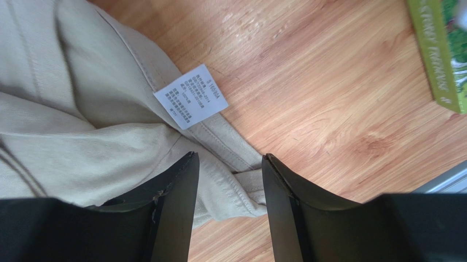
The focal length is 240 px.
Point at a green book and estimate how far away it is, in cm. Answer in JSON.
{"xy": [442, 36], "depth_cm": 15.0}
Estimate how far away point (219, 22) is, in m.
0.14
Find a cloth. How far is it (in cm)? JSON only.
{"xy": [93, 137], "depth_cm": 15.0}
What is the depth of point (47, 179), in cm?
16.1
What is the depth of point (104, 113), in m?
0.15
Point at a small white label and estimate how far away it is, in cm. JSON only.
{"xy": [192, 99], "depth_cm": 14.3}
